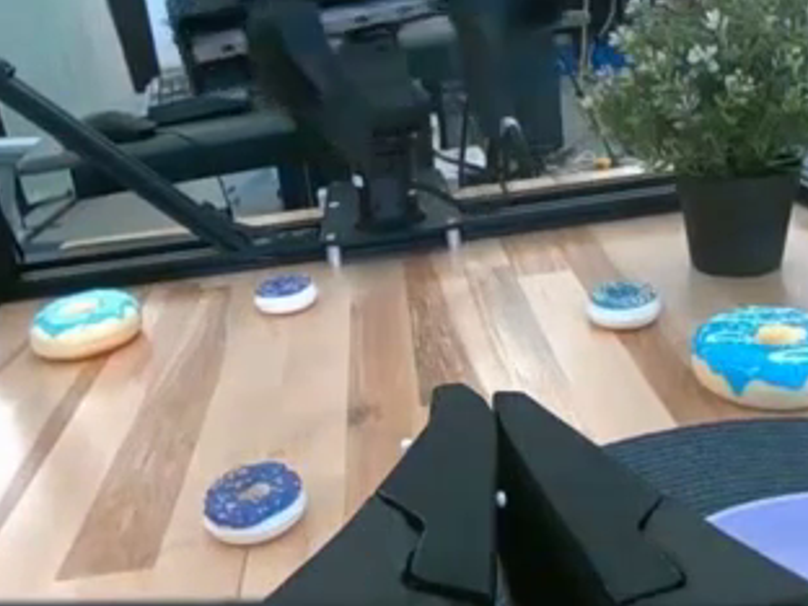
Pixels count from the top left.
- The small white-iced donut at x=86, y=325: how wide?
A) 11.5 cm
B) 8.0 cm
C) 24.2 cm
D) 16.7 cm
- B
- What distance separates the blue-iced donut at x=778, y=358 from the small white-iced donut at x=86, y=325?
A) 18.6 cm
B) 11.8 cm
C) 29.2 cm
D) 45.8 cm
- D
- Could you estimate how far the small white-iced donut at x=86, y=325 is from the camera?
A) 85.7 cm
B) 61.0 cm
- B
- The blue-iced donut at x=778, y=358 is how far from the camera?
A) 29.0 cm
B) 42.8 cm
- B
